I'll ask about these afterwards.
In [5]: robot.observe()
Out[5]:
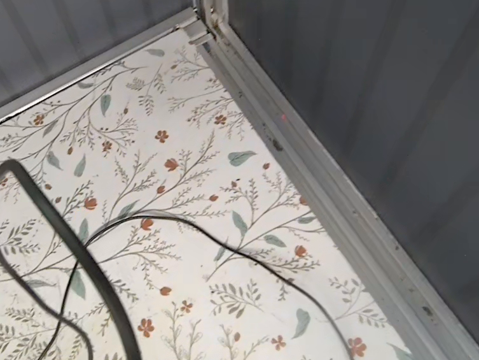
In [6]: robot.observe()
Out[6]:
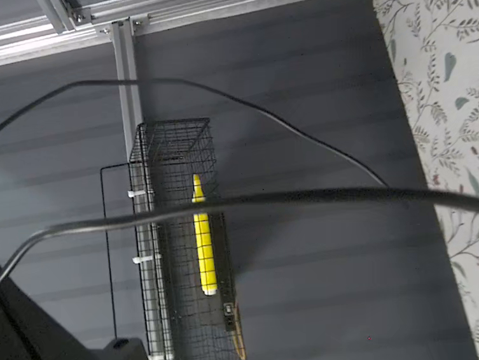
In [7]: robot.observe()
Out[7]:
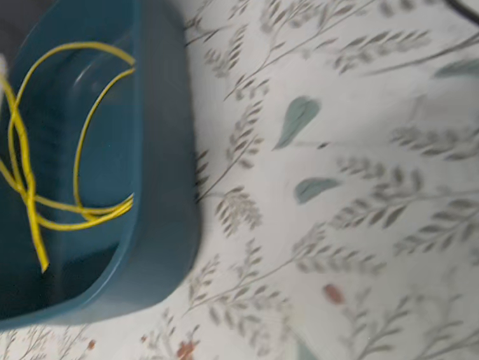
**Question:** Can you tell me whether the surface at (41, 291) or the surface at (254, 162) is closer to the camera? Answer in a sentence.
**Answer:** Of the surface at (41, 291) and the surface at (254, 162), the one in front from the camera's view is the surface at (254, 162).

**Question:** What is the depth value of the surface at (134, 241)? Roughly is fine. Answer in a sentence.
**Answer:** Seen from the camera, the surface at (134, 241) lies at a depth of 19 cm.

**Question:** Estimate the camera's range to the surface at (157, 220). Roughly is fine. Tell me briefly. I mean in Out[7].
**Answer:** The scene depth at the surface at (157, 220) is 21 cm.

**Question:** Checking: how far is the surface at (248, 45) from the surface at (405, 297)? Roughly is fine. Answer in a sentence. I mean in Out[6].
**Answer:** The surface at (248, 45) and the surface at (405, 297) sit about 40 cm from each other.

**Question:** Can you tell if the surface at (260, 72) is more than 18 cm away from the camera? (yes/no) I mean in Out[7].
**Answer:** Yes.

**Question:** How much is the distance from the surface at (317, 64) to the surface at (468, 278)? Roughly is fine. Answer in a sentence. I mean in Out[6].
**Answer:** distance from the surface at (317, 64) to the surface at (468, 278) is roughly 33 cm

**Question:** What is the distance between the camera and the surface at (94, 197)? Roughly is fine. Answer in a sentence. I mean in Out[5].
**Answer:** The distance from the camera to the surface at (94, 197) is 49 cm.

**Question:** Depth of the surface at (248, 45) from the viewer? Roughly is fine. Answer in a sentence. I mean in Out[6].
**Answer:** The camera is separated from the surface at (248, 45) by 70 cm.

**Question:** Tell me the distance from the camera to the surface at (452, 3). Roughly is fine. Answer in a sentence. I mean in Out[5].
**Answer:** The camera sees the surface at (452, 3) at a depth of 30 cm.

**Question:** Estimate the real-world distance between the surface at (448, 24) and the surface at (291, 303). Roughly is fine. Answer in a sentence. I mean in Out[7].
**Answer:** The direct distance between the surface at (448, 24) and the surface at (291, 303) works out to 14 cm.

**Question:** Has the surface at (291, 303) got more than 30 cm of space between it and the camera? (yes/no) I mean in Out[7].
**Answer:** No.

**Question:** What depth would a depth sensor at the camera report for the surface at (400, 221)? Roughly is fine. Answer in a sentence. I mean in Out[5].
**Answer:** The distance from the camera to the surface at (400, 221) comes out to 49 cm.

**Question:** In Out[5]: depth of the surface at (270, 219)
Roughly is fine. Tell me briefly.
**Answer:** The surface at (270, 219) is at a depth of 48 cm.

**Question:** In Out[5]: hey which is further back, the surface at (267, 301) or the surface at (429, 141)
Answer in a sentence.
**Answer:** Of the surface at (267, 301) and the surface at (429, 141), the one farther from the camera is the surface at (267, 301).

